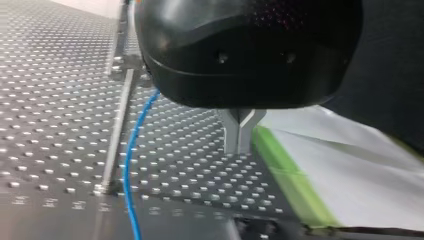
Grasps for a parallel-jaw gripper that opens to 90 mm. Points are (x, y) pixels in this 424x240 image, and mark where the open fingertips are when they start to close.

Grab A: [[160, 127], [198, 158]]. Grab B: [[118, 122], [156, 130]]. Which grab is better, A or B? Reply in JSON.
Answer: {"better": "B", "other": "misses"}

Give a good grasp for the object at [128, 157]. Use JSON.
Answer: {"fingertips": [[117, 146], [142, 152]]}

